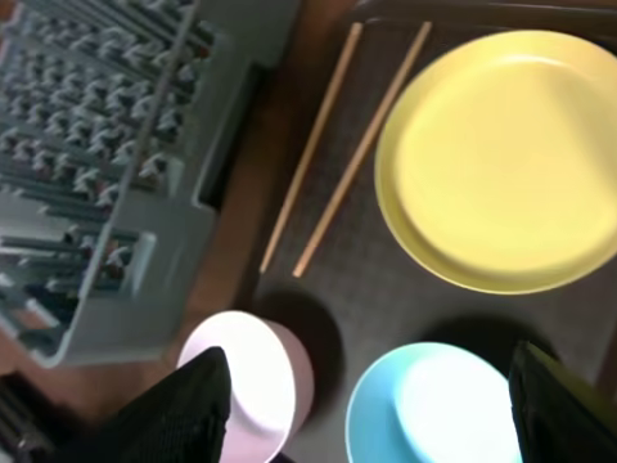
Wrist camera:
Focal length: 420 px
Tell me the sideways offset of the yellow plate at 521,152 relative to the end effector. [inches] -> Should be 4.4 inches right.
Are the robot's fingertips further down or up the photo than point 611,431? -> The robot's fingertips are further up in the photo.
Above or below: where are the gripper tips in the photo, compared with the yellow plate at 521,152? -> The gripper tips appear below the yellow plate at 521,152 in the photo.
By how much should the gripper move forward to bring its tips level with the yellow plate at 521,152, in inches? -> It's 8.8 inches.
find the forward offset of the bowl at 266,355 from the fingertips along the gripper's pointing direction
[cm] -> 20.7 centimeters forward.
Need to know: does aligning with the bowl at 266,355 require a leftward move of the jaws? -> Yes
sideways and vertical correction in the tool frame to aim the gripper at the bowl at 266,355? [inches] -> The gripper should go 3.2 inches left and 6.9 inches down.
